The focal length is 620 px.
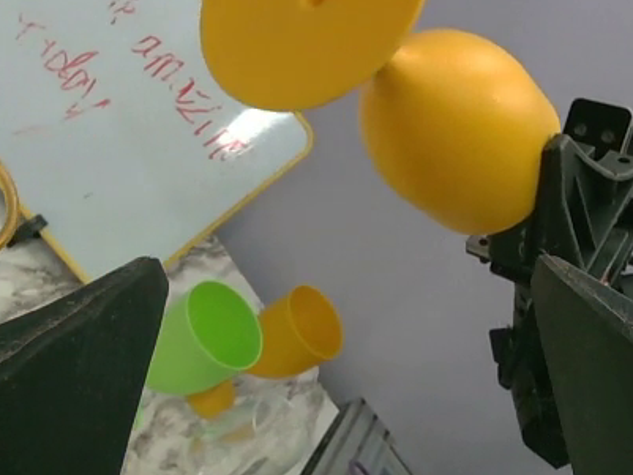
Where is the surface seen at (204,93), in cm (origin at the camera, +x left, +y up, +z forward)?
(11.7, 15.2, 65.8)

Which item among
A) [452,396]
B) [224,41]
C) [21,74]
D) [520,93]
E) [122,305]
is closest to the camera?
[122,305]

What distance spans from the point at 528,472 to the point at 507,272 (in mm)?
655

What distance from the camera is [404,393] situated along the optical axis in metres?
0.903

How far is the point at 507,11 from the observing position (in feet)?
2.257

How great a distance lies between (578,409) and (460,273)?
0.711m

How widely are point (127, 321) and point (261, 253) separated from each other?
0.781 metres

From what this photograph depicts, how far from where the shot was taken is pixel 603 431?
10.4 centimetres

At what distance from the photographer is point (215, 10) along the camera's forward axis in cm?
17.8

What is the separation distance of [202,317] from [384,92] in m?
0.380

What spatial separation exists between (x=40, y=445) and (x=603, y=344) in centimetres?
9.2

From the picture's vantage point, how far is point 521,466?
34.21 inches

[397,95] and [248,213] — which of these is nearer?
[397,95]

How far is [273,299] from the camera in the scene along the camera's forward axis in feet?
3.035

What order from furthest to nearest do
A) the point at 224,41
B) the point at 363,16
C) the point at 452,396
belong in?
the point at 452,396, the point at 224,41, the point at 363,16

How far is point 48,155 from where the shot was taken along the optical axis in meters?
0.626

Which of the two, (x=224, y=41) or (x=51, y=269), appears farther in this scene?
(x=51, y=269)

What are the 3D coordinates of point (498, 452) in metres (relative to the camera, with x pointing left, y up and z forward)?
(-0.258, -0.304, 0.877)

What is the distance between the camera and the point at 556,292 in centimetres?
12.9

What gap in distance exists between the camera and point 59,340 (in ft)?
0.347

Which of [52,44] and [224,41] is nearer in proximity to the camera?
[224,41]

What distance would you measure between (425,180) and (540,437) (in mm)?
253

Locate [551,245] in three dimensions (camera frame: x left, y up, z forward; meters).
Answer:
(-0.114, -0.004, 0.293)
